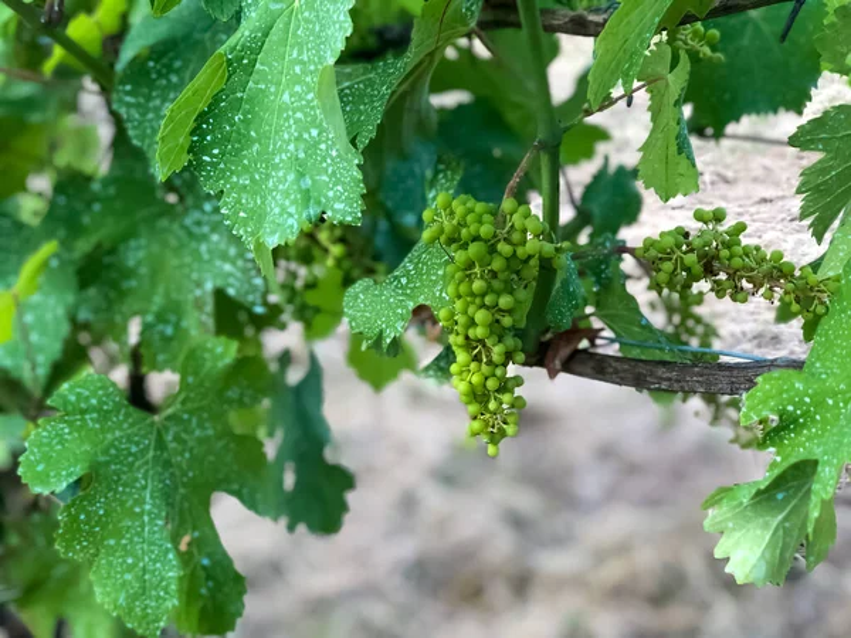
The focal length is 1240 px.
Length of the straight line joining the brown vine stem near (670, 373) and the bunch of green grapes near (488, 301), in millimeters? 107 mm
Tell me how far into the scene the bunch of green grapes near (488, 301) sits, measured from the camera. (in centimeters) 54.8 cm
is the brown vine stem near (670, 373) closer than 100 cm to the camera Yes
